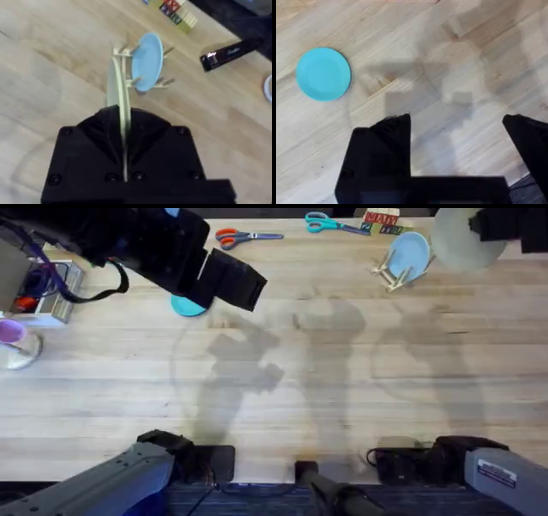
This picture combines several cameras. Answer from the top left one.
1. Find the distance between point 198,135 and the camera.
~55.2 cm.
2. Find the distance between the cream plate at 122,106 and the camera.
~17.6 cm.
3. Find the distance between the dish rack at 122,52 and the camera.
~49.1 cm.
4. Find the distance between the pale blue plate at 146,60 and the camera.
~45.8 cm.
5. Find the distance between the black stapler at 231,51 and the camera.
~53.2 cm.
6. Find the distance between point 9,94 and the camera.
~41.8 cm.
